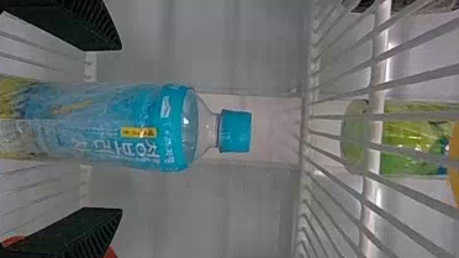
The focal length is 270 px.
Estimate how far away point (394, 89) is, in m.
0.338
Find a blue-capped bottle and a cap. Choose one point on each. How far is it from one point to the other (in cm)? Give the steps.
Blue-capped bottle: at (141, 126), depth ≈ 16.9 cm
Cap: at (236, 120), depth ≈ 18.8 cm
Offset across the image ≈ 6.1 cm
Depth offset = 18.8 − 16.9 = 1.9 cm
Straight-line distance = √(offset across the image² + depth offset²) = √(6.1² + 1.9²) = 6.4 cm
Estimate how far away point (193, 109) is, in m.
0.180
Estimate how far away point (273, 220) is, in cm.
35.2
